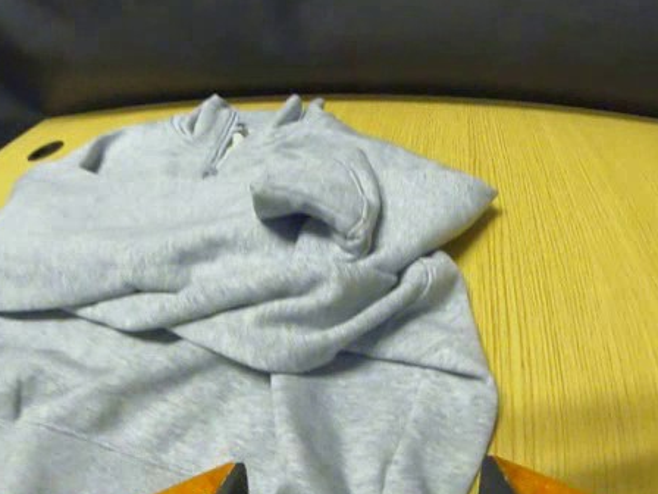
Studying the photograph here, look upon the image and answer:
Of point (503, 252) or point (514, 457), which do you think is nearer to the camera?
point (514, 457)

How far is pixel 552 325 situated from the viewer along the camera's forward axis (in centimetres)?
23.6

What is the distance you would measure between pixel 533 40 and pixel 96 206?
48.2cm

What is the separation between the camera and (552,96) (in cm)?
49.7

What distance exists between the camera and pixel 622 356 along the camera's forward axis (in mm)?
210

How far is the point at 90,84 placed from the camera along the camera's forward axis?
597 mm

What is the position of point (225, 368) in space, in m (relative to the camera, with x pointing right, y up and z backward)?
(-0.050, -0.065, -0.216)

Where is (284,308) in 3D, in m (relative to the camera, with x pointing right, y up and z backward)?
(-0.021, -0.031, -0.215)

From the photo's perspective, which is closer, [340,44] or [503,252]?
[503,252]

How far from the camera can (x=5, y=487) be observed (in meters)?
0.152

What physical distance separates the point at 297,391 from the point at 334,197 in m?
0.109

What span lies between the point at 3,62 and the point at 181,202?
21.76 inches

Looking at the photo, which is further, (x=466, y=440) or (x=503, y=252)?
(x=503, y=252)

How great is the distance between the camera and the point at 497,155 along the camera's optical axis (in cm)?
40.9

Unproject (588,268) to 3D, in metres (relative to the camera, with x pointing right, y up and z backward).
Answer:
(0.166, -0.013, -0.271)

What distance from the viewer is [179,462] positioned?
0.177 meters

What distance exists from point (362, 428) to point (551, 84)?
49.4 cm

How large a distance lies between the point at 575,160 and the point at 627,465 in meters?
0.323

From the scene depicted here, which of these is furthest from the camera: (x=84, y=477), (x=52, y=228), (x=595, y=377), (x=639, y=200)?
(x=639, y=200)

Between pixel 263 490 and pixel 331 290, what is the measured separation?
10.5cm

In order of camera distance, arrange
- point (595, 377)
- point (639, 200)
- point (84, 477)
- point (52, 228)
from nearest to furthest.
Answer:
point (84, 477)
point (595, 377)
point (52, 228)
point (639, 200)

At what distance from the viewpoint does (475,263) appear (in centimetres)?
28.6

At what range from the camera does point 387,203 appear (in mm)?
282
